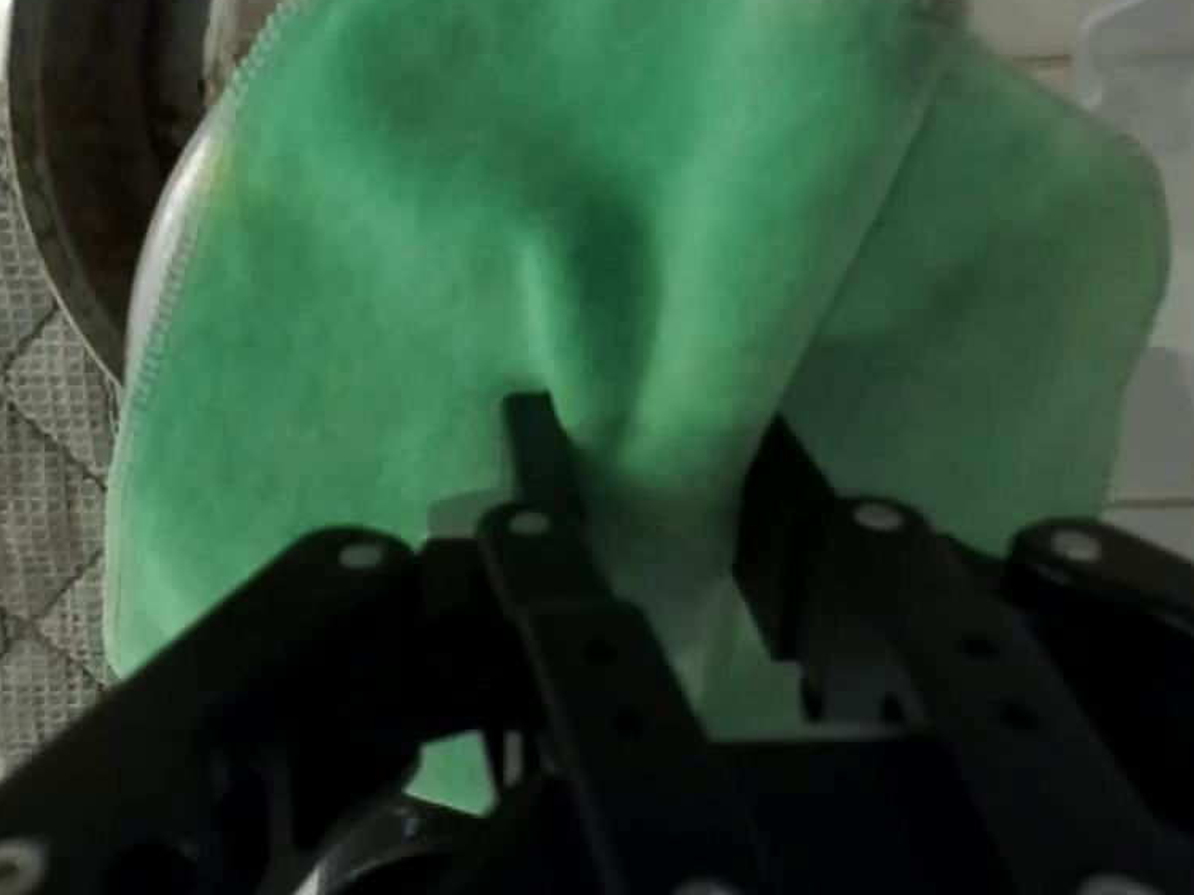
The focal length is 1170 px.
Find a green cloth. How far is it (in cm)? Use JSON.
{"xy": [636, 168], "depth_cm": 14.4}
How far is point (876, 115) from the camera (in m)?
0.13
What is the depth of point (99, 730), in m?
0.10
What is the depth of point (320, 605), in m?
0.11
